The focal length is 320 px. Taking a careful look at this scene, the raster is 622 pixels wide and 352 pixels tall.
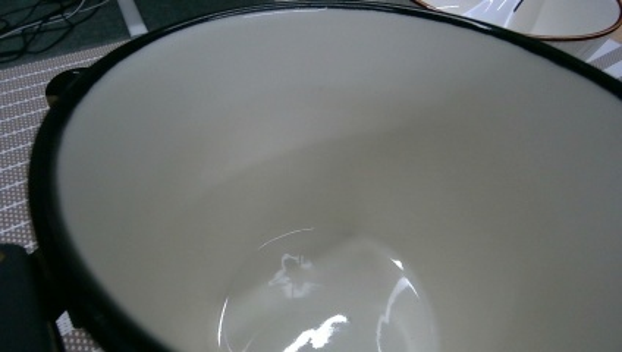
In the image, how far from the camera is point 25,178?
15.9 cm

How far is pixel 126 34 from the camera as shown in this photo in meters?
1.257

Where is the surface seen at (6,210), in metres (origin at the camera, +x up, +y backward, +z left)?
(-0.016, -0.149, 0.144)

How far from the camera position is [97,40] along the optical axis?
48.27 inches

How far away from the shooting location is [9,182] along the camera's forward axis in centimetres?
15.8

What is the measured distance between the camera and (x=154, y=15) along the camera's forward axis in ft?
4.378

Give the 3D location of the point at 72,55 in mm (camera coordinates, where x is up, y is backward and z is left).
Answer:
(84, -219, 166)

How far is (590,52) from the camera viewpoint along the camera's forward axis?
135 mm

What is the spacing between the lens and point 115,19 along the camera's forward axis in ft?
4.296

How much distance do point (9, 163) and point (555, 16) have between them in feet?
1.003

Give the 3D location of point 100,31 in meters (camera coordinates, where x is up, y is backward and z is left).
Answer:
(0.579, -1.260, 0.842)

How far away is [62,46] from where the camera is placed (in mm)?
1189

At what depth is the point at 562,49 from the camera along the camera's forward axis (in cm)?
12.7
